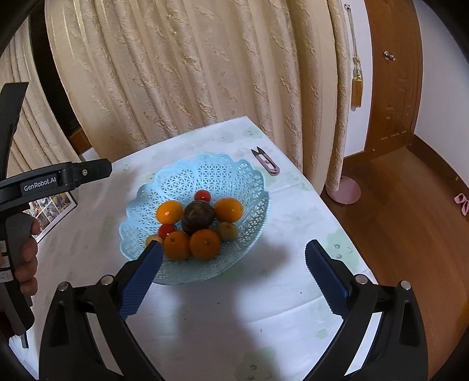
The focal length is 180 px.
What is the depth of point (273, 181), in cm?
29.8
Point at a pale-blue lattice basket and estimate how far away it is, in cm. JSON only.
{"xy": [225, 178], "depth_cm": 29.2}
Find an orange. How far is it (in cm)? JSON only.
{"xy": [204, 243], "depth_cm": 20.5}
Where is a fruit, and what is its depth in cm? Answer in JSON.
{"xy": [170, 212], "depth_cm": 25.8}
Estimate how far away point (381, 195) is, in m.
1.00
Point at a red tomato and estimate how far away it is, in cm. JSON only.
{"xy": [202, 195], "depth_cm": 28.1}
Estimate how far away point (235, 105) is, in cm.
73.0
